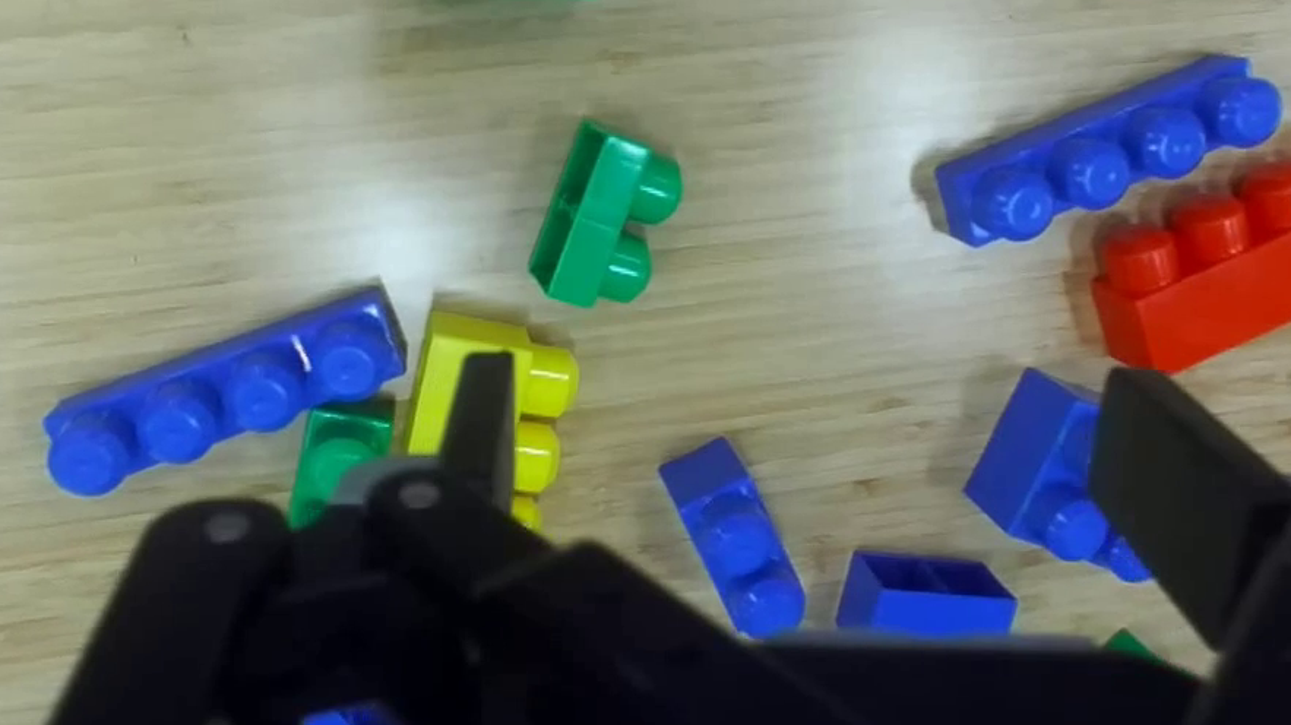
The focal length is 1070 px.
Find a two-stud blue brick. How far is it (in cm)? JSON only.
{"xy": [1025, 486], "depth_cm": 44.3}
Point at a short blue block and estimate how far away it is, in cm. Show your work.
Pixel: (708, 478)
Edges: (700, 559), (773, 524)
Size in pixels = sqrt((773 - 700)**2 + (559 - 524)**2) = 81 px
Physical size ~ 3.1 cm
Distance = focal length * physical size / size in pixels = 1070 * 3.1 / 81 = 41.0 cm
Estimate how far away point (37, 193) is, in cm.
38.5
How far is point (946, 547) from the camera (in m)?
0.482
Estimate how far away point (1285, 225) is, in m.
0.433
